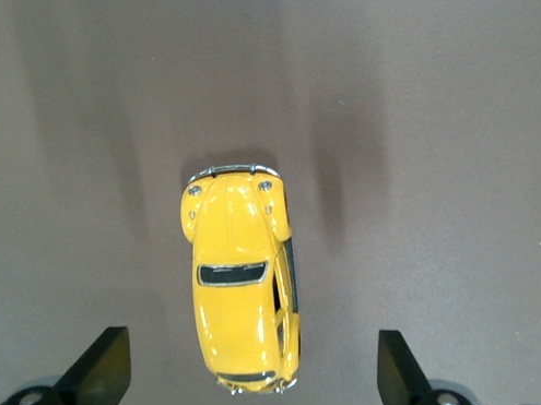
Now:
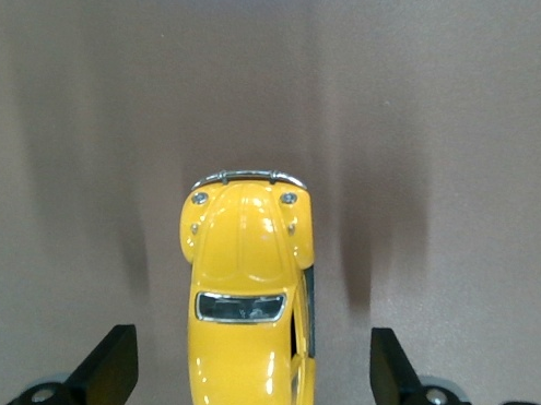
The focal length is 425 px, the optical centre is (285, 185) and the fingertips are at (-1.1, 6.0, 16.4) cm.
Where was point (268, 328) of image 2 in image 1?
[255, 288]
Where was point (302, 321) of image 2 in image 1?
[283, 282]
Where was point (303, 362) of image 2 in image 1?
[286, 315]
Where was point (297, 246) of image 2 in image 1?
[275, 223]
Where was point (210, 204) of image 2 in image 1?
[203, 194]
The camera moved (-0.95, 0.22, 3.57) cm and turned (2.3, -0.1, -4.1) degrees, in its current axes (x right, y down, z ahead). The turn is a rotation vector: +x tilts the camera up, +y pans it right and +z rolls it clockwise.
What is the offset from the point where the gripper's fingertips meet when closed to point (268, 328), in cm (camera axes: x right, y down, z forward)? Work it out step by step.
Match in image 1: (255, 288)
Lens distortion: small
Corrected for the turn = (255, 288) rotated by (-2.3, 0.1, 4.1) degrees = (247, 304)
Parallax in y = 304 - 328 = -24 px
Pixels from centre = 304 - 185 = 119 px
Depth = (focal length · move down - pixels from centre · move ahead) / parallax = (425 · 0.22 - 119 · 3.57) / (-24) = (93.5 - 424.83) / (-24) = -331.33 / (-24) = 13.8 cm
Right of the camera = (x - centre x) · depth / focal length = (268 - 285) · 13.8 / 425 = -0.6 cm
Down from the camera = (y - centre y) · depth / focal length = (328 - 185) · 13.8 / 425 = 4.6 cm
Offset = (right, down, depth) - fingertips = (-0.6, 4.6, 13.8) - (-1.1, 6.0, 16.4) = (0.5, -1.4, -2.6) cm
Would the fingertips close on that exact spot? maybe
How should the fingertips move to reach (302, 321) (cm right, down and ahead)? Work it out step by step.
Match in image 1: (283, 282)
Lens distortion: small
Corrected for the turn = (283, 282) rotated by (-2.3, 0.1, 4.1) degrees = (276, 300)
Parallax in x = 276 - 302 = -26 px
Pixels from centre = 276 - 285 = -9 px
Depth = (focal length · move right - pixels from centre · move ahead) / parallax = (425 · (-0.95) - (-9) · 3.57) / (-26) = (-403.75 - (-32.13)) / (-26) = -371.62 / (-26) = 14.3 cm
Right of the camera = (x - centre x) · depth / focal length = (302 - 285) · 14.3 / 425 = 0.6 cm
Down from the camera = (y - centre y) · depth / focal length = (321 - 185) · 14.3 / 425 = 4.6 cm
Offset = (right, down, depth) - fingertips = (0.6, 4.6, 14.3) - (-1.1, 6.0, 16.4) = (1.7, -1.4, -2.1) cm
Would the fingertips close on that exact spot? maybe
